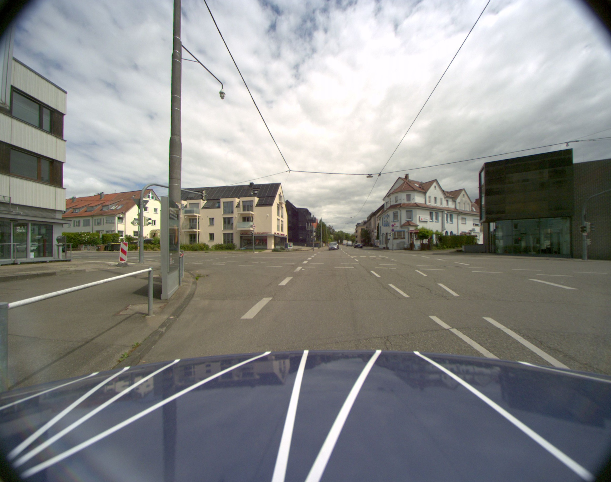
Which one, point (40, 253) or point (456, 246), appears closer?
point (40, 253)

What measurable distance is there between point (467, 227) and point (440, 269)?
42.0 meters

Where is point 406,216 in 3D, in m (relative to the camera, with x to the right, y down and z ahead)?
(17.06, -4.53, 36.71)

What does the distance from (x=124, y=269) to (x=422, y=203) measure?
40.8 metres

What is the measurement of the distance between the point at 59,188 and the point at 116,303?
13.5 m

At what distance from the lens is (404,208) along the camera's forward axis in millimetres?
36436

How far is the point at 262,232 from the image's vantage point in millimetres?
36378

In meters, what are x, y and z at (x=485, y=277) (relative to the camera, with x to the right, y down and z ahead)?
(7.47, 1.43, 8.94)

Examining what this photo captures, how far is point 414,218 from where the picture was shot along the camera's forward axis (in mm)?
36555

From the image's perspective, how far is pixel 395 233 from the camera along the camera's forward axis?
38380 mm

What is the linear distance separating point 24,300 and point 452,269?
16011 millimetres

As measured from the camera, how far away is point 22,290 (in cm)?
649

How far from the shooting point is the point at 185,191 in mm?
16891

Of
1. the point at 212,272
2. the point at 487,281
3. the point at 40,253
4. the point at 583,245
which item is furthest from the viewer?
the point at 583,245

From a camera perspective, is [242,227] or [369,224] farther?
[369,224]

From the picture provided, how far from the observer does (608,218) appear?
1861 centimetres

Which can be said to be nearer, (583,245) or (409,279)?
(409,279)

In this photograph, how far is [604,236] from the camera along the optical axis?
738 inches

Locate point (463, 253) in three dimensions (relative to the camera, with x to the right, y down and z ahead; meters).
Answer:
(20.33, 1.35, 27.82)

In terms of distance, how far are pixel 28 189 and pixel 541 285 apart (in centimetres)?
2381

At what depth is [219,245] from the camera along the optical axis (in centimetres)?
3588

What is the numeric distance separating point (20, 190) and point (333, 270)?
16908mm

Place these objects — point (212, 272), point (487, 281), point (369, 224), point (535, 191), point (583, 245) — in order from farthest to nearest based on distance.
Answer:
1. point (369, 224)
2. point (535, 191)
3. point (583, 245)
4. point (212, 272)
5. point (487, 281)
